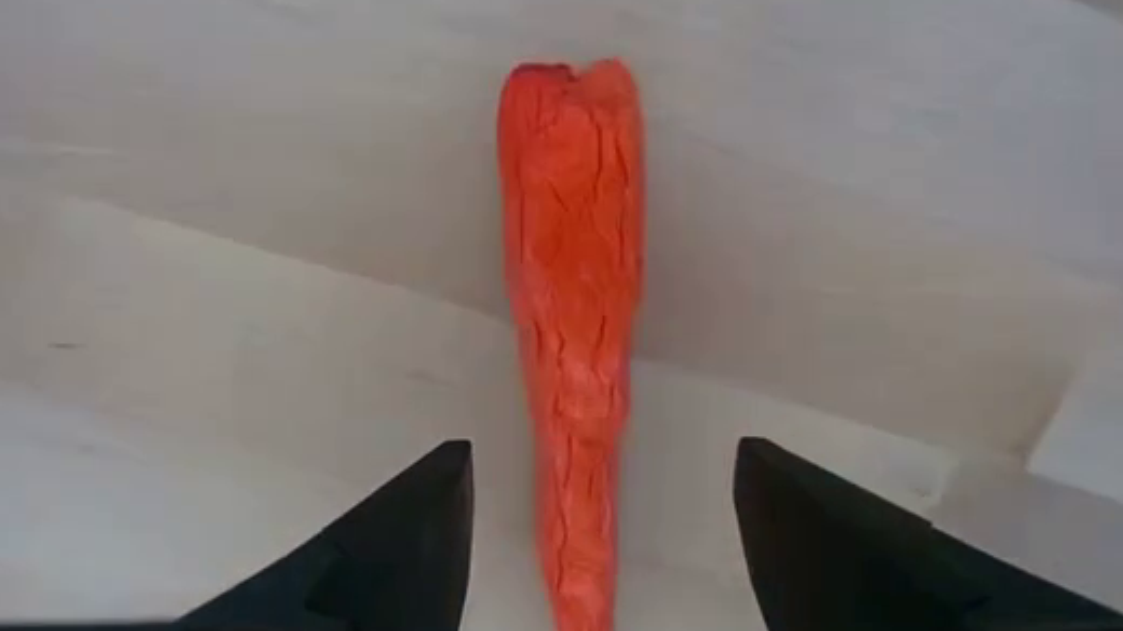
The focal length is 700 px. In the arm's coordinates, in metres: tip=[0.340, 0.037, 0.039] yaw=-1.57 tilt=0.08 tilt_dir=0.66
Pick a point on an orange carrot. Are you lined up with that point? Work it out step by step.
Orange carrot: pixel (571, 113)
Going straight down, the gripper lands at: (602, 417)
Offset right in the image ≈ -0.006 m
Offset up in the image ≈ 0.055 m
Image right, in the arm's axes = (cos(yaw), sin(yaw)) = (cos(-1.57), sin(-1.57)) = (0.001, -1.000)
Image up, in the arm's axes = (-sin(yaw), cos(yaw)) = (1.000, 0.001)
Move = offset right * image right + offset up * image up = -0.006 * (0.001, -1.000) + 0.055 * (1.000, 0.001) = (0.055, 0.006) m
Target = tip + move = (0.340, 0.037) + (0.055, 0.006) = (0.395, 0.043) m
Distance to move = sqrt(0.055^2 + 0.006^2) = 0.055 m
Lined up (within 0.02 m)? 0.055 >= 0.02, so no
